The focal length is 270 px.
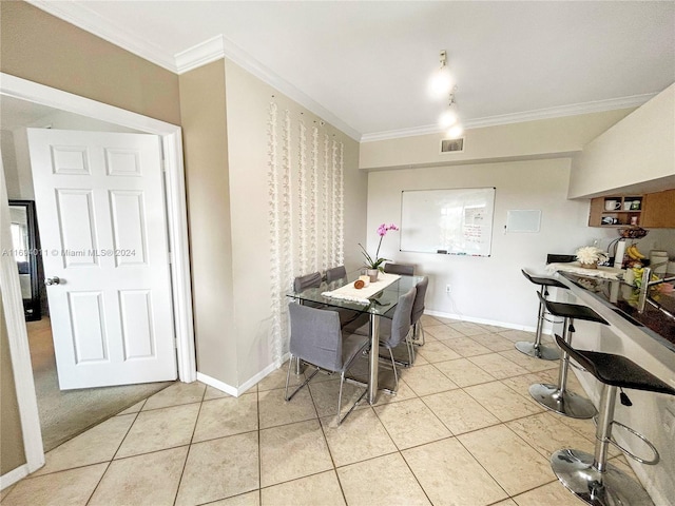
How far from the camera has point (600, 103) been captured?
2.61 meters

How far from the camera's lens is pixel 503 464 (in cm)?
156

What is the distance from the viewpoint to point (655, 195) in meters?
2.43

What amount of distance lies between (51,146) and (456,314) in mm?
4526

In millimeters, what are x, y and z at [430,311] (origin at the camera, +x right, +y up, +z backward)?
(1407, -882, -4020)

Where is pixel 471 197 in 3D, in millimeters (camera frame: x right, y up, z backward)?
(1795, 739, -3559)

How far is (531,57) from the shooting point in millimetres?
1936

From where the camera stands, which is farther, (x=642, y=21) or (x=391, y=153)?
(x=391, y=153)

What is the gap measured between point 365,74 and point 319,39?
0.55m

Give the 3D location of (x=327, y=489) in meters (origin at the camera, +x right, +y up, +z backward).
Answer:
(-0.05, -1.25, -1.40)

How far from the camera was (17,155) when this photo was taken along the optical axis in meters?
3.11

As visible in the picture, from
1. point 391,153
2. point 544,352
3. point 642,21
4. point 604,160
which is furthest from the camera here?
point 391,153

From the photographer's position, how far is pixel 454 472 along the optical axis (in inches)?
59.4

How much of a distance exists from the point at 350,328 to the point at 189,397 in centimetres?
144

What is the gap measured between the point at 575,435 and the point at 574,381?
2.73 feet

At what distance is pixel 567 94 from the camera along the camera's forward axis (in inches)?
97.4

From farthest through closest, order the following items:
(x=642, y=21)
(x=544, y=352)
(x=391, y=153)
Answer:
(x=391, y=153), (x=544, y=352), (x=642, y=21)

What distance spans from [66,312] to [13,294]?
29.7 inches

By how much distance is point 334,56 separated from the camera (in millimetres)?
1974

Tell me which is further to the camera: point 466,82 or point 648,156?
point 466,82

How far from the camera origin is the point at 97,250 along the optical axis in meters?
2.04

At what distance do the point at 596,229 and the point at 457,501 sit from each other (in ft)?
10.7
